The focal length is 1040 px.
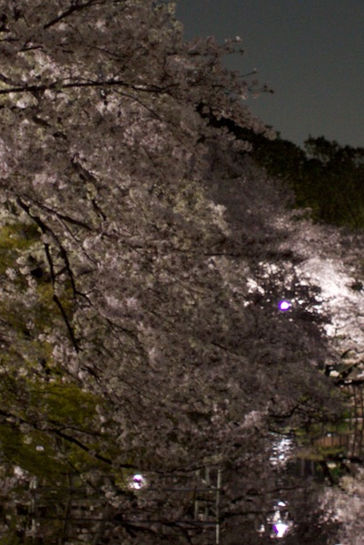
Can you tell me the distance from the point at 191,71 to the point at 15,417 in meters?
4.80

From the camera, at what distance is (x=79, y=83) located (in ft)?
39.8

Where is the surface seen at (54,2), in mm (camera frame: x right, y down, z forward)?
(-1481, -3159, 12094)

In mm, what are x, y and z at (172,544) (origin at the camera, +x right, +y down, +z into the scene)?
(-159, 4552, 17532)

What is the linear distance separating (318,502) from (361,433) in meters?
20.2

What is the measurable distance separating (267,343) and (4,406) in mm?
14906

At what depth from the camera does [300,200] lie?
51711mm

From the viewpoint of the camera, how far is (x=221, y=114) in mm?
13190

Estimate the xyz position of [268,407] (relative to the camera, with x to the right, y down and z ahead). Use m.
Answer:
(1.55, 2.42, 18.60)

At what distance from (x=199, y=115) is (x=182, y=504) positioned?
32.1ft

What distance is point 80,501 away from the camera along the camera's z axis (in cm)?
2117

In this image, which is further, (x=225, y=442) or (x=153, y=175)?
(x=225, y=442)

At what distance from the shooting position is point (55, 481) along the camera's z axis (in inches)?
690

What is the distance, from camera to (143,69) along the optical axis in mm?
12496

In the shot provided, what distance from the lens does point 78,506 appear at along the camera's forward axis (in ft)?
65.6

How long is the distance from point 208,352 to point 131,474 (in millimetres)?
3775

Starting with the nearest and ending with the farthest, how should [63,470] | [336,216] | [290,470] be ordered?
[63,470] → [290,470] → [336,216]

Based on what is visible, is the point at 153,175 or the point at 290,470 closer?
the point at 153,175

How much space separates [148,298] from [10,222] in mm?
2053

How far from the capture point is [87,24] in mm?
12065

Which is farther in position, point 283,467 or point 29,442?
point 283,467

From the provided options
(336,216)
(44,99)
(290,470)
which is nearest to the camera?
(44,99)

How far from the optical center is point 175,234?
13934 millimetres
